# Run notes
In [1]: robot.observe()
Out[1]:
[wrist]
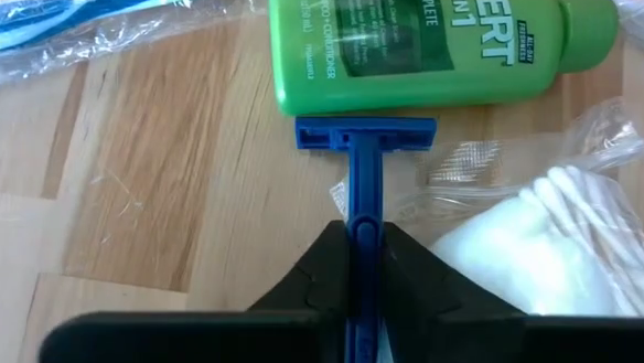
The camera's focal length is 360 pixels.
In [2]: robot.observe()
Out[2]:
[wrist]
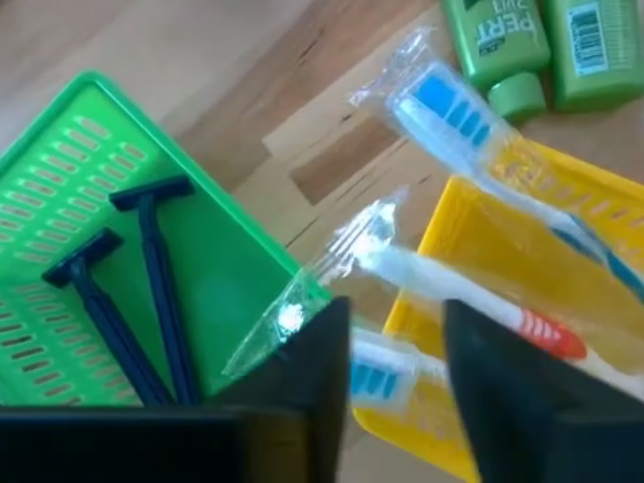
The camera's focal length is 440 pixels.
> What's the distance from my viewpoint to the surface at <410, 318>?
15.0 centimeters
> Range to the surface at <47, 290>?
22.2 centimeters
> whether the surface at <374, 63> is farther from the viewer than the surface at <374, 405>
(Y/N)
Y
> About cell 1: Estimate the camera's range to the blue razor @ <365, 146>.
9.0 centimeters
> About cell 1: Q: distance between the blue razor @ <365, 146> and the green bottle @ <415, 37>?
2.8 centimeters
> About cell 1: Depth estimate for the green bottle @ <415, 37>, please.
8.3 centimeters
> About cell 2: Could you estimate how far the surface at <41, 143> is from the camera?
18.0 centimeters
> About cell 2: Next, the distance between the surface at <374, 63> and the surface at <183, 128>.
10.3 centimeters
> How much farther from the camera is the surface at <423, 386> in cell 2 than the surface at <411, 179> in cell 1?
4.6 centimeters
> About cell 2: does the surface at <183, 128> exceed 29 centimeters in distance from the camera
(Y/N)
N
